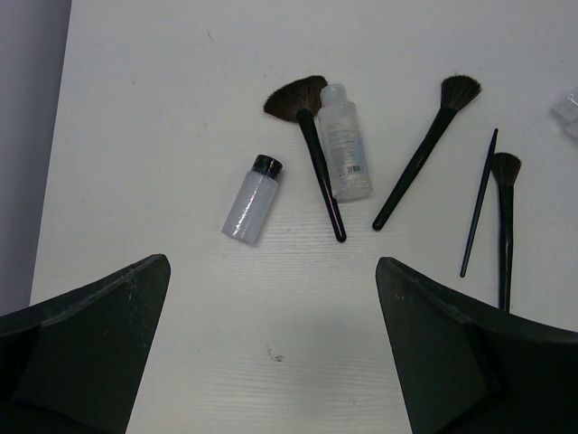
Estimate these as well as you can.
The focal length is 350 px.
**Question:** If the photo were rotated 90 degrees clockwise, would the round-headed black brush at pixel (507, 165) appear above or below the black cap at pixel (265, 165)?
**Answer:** Below

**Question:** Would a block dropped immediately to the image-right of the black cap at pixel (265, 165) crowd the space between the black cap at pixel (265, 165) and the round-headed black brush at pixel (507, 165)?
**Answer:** Yes

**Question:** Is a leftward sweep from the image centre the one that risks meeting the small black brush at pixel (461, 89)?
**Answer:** No

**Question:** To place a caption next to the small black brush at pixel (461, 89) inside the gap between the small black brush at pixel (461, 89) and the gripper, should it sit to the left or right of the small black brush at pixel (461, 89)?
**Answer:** Left

